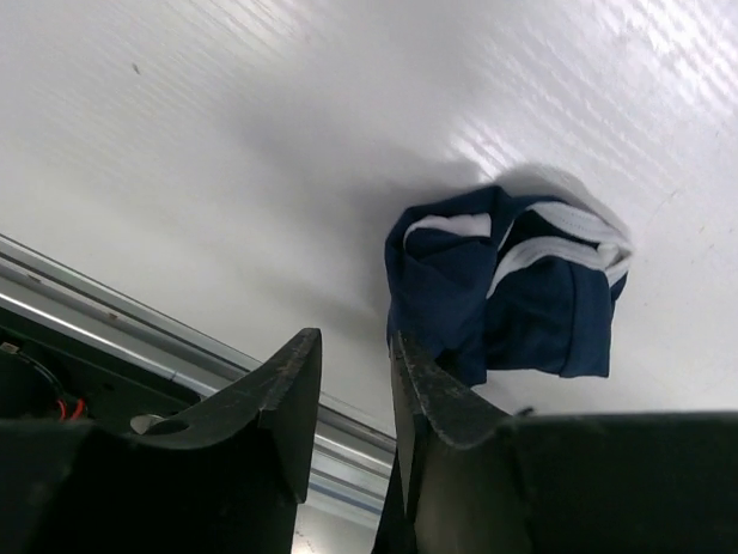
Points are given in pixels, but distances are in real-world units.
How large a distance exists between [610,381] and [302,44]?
0.697 ft

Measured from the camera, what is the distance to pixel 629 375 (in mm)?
233

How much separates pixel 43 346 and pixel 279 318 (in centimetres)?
12.7

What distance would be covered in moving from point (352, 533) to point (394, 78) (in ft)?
1.204

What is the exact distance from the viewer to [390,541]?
0.175 metres

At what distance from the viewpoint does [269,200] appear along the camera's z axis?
0.602ft

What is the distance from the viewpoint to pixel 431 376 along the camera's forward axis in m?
0.100

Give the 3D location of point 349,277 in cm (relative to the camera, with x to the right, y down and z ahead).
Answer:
(-0.8, 0.0, 20.6)

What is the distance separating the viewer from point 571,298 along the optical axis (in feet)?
0.613

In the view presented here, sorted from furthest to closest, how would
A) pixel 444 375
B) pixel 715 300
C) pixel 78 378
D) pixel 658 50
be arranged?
1. pixel 78 378
2. pixel 715 300
3. pixel 658 50
4. pixel 444 375

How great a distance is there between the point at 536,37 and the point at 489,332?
115 millimetres

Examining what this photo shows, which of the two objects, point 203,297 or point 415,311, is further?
point 203,297

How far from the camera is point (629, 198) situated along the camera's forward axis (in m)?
0.170

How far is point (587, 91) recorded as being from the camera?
147 mm

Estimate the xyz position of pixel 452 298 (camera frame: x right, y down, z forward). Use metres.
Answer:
(0.030, 0.008, 0.166)

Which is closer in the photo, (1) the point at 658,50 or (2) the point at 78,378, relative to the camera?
(1) the point at 658,50

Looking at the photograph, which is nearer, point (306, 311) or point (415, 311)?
point (415, 311)

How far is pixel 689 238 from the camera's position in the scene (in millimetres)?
179

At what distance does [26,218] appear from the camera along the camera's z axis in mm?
199

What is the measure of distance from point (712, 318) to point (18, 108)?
0.290 metres

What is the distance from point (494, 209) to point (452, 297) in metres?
0.036

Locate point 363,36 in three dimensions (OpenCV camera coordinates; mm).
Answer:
(-2, -73, 143)

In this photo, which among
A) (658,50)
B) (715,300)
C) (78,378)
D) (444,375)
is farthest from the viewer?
(78,378)
